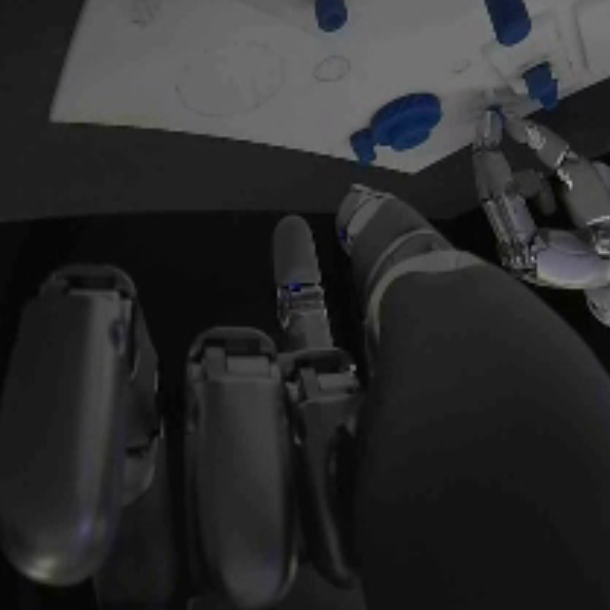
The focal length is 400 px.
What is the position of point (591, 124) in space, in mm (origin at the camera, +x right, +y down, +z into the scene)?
(379, -206, 419)

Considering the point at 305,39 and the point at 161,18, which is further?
the point at 305,39

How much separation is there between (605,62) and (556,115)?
123 mm

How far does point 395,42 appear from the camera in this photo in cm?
21.0

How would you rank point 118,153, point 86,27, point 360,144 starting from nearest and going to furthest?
point 86,27 → point 118,153 → point 360,144

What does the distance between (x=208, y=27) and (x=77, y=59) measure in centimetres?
6.2

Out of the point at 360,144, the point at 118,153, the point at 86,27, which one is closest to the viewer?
the point at 86,27

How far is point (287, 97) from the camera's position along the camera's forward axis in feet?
0.800

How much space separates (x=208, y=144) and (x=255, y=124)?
3.7cm

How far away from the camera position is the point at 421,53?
22.6 centimetres

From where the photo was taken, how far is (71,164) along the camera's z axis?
239 mm

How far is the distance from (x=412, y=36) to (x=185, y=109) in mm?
138

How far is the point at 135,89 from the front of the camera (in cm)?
19.1

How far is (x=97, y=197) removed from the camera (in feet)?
0.950

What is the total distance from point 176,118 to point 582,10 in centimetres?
26.2

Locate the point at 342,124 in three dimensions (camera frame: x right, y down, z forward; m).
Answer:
(0.027, -0.113, 0.296)

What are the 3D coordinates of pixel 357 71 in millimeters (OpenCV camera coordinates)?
(30, -119, 233)

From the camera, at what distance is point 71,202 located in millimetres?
280

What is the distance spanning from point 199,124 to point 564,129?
1.495 feet

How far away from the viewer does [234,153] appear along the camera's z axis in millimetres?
301

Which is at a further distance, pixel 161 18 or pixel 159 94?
pixel 159 94

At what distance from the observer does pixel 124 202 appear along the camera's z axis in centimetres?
31.2
